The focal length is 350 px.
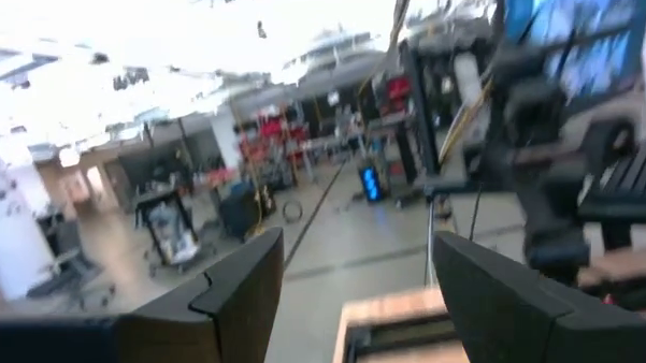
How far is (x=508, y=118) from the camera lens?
43.7cm

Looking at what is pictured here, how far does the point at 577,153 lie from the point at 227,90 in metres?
5.04

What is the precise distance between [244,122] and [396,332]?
15.641 ft

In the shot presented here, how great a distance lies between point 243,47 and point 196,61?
665mm

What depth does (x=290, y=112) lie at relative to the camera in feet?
16.75

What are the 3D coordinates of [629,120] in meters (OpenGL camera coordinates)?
(0.352, 0.070, -0.390)

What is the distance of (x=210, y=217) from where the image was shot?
4642 mm

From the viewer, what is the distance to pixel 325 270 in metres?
2.92

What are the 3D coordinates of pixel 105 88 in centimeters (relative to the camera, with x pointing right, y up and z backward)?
(-288.0, 123.3, -461.4)

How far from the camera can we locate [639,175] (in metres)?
0.72

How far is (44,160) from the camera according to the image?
14.471ft

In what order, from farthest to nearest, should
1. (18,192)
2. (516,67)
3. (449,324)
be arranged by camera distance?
(18,192)
(449,324)
(516,67)

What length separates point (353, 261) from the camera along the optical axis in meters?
2.89

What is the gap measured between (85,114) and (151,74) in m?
0.98

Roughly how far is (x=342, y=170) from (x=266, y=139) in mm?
1388

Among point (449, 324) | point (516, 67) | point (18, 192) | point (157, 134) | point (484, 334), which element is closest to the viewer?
point (484, 334)

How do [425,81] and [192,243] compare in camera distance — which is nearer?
[425,81]

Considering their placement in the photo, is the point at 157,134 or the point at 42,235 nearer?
the point at 42,235

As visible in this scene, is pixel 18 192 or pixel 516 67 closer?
pixel 516 67

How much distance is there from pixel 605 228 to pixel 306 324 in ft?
6.10

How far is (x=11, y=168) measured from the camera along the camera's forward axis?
3.73m

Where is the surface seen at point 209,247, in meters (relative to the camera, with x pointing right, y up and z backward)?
(-1.336, -0.775, -4.086)

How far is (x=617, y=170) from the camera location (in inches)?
30.51
